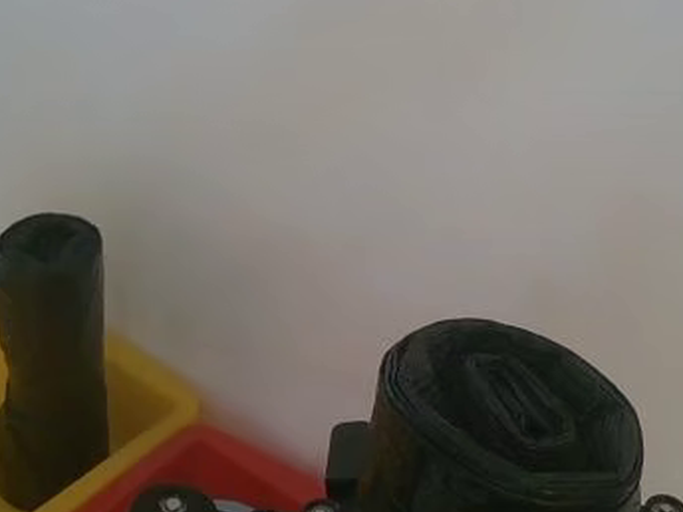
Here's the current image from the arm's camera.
[request] What's the z-distance of the point at (473,84) from the camera? Use a full sentence.
[reply] Looking through the camera, the point at (473,84) is about 26.7 centimeters away.
[request] Checking: how far is the point at (501,34) from my camera right now? Use a full sentence.
[reply] Looking through the camera, the point at (501,34) is about 25.6 centimeters away.
[request] how far is it the point at (392,157) to the point at (572,328)
Use a full sentence.
[reply] The Euclidean distance from the point at (392,157) to the point at (572,328) measures 9.3 centimeters.
[request] Is the point at (408,290) further away from the camera than the point at (96,92)?
[reply] nope
[request] The point at (157,221) and the point at (392,157): which is further from the camera? Use a full sentence.
[reply] Seen from the camera, of the point at (157,221) and the point at (392,157) the further one is the point at (157,221).
